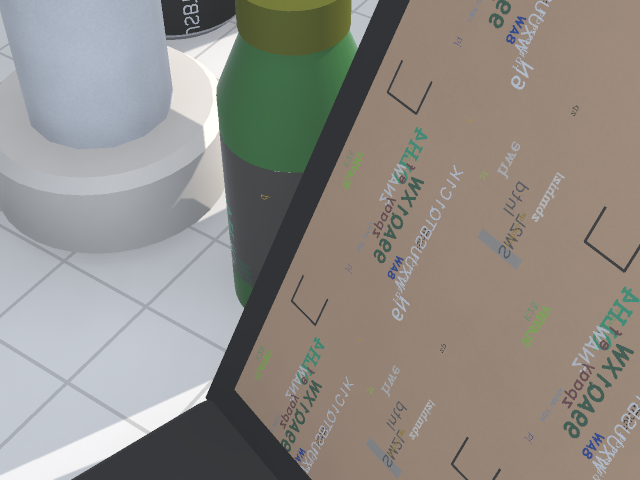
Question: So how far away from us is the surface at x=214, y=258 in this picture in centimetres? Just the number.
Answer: 34.4

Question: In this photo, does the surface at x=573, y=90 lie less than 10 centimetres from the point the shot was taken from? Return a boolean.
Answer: false

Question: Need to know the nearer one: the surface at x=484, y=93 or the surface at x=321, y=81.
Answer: surface at x=484, y=93

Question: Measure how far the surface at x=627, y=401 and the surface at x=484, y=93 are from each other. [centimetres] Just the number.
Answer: 7.1

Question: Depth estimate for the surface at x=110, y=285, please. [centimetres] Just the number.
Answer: 33.6

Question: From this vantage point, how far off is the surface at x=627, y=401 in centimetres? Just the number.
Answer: 19.7

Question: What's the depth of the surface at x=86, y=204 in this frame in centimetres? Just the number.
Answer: 32.4

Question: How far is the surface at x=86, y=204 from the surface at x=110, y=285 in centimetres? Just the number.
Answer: 3.0

